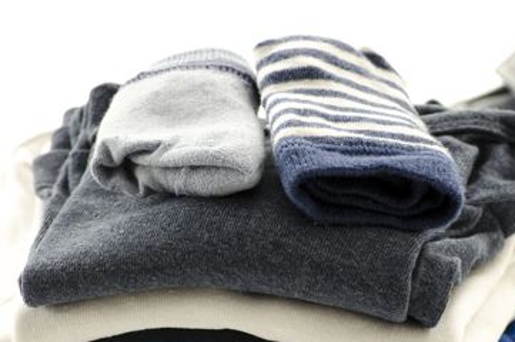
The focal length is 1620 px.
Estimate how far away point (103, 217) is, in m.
0.576
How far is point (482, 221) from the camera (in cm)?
60.9
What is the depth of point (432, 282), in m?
0.547
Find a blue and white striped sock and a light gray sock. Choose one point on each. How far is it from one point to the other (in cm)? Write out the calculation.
Blue and white striped sock: at (353, 137), depth ~ 56.2 cm
Light gray sock: at (183, 128), depth ~ 58.4 cm
Offset in the image plane ~ 6.2 cm
Depth offset = 58.4 - 56.2 = 2.2 cm
Straight-line distance = sqrt(offset in the image plane**2 + depth offset**2) = sqrt(6.2**2 + 2.2**2) = 6.6 cm
